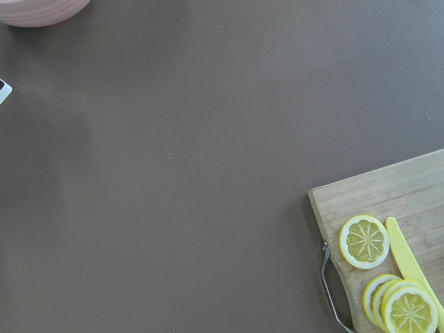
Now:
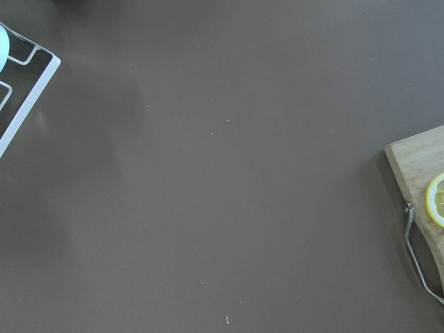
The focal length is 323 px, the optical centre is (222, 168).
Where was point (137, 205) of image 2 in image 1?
[76, 234]
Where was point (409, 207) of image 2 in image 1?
[325, 245]
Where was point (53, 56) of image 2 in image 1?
[5, 84]
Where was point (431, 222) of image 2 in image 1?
[343, 260]
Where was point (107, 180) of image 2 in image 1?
[48, 208]
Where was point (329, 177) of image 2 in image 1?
[259, 216]
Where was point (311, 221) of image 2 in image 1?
[240, 256]
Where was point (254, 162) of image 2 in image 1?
[192, 198]
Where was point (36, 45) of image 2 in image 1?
out of view
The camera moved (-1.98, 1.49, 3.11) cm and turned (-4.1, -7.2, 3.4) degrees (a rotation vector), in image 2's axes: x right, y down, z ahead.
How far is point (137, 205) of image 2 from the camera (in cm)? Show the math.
In image 1: (76, 234)
Lens distortion: small
Without the rotation = (76, 234) rotated by (4.1, 7.2, -3.4) degrees = (127, 215)
Shift in x = 127 - 137 = -10 px
Pixels from centre = 127 - 222 = -95 px
Depth = (focal length * move right - pixels from centre * move ahead) / shift = (323 * (-1.98) - (-95) * 3.11) / (-10) = (-639.54 - (-295.45)) / (-10) = -344.09 / (-10) = 34.4 cm
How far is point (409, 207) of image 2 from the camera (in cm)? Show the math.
In image 1: (325, 245)
Lens distortion: small
Without the rotation = (325, 245) rotated by (4.1, 7.2, -3.4) degrees = (374, 217)
Shift in x = 374 - 409 = -35 px
Pixels from centre = 374 - 222 = 152 px
Depth = (focal length * move right - pixels from centre * move ahead) / shift = (323 * (-1.98) - 152 * 3.11) / (-35) = (-639.54 - 472.72) / (-35) = -1112.26 / (-35) = 31.8 cm
